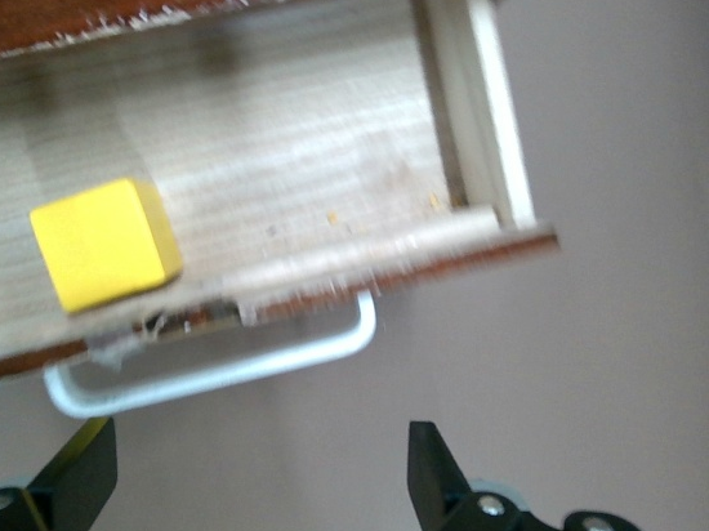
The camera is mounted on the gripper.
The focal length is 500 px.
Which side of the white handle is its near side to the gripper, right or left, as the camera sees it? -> right
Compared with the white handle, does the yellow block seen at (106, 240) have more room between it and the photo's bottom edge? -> yes
